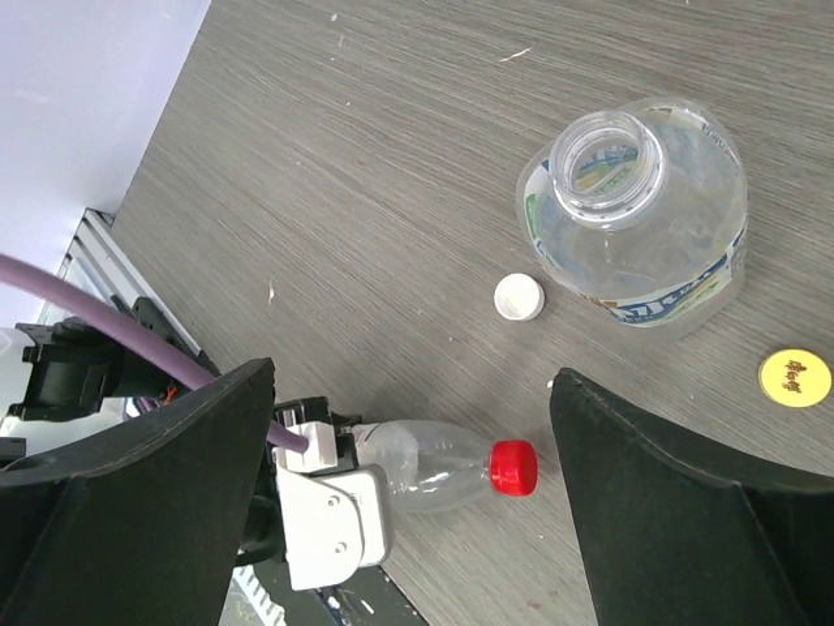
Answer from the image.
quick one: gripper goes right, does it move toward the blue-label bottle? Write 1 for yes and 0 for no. 1
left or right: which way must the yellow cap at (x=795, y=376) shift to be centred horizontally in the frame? left
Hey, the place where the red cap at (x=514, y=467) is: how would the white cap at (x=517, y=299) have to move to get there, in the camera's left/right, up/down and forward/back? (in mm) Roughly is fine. left: 11 mm, then down: 96 mm, then back: 49 mm
